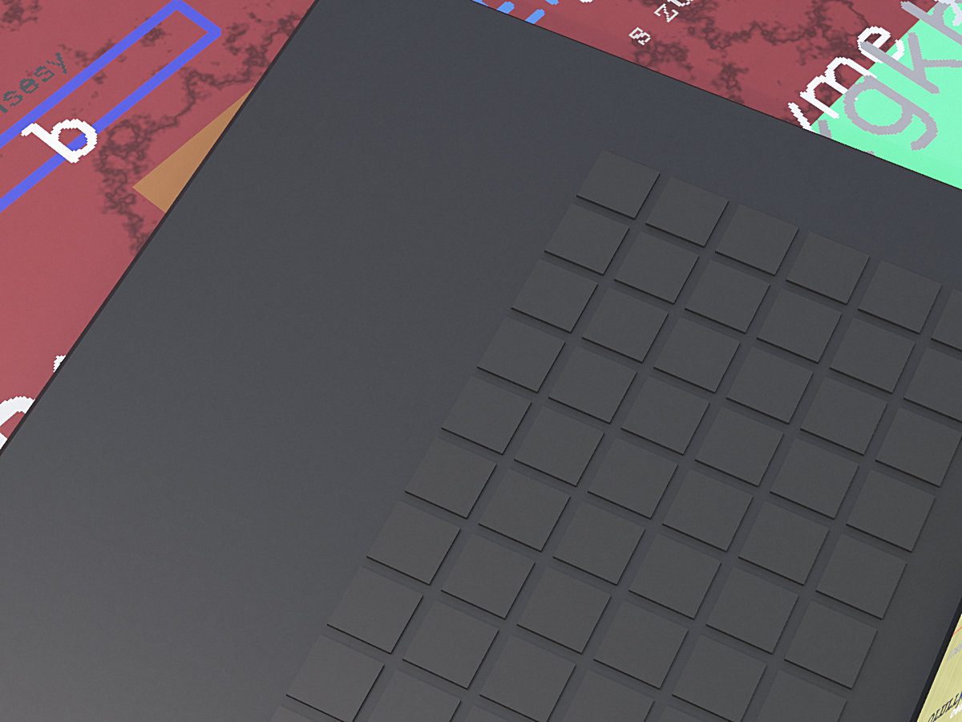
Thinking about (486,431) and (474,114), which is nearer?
(486,431)

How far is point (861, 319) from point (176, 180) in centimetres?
17.9

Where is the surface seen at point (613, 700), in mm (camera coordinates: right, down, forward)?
(29, 75, 494)

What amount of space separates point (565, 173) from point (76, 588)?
0.16 metres

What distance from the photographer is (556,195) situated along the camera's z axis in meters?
0.57

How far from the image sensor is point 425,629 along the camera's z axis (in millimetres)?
502

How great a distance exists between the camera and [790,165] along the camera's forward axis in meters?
0.57

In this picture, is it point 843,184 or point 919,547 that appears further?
point 843,184

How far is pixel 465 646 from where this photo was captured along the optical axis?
19.69 inches

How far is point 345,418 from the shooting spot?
0.53 m

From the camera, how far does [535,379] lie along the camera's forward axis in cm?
53.8

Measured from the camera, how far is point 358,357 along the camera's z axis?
54.1 cm

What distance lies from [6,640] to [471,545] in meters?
0.11

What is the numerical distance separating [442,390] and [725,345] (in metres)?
0.07

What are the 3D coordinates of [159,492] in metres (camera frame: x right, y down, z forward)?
(-0.075, 0.030, 0.521)

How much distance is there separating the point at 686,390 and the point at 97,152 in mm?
169

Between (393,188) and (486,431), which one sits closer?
(486,431)

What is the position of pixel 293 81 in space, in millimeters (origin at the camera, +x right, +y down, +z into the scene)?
(-49, -73, 586)

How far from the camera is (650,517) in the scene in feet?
1.70

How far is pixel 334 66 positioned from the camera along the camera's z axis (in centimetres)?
58.9

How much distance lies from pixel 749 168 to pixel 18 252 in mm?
187
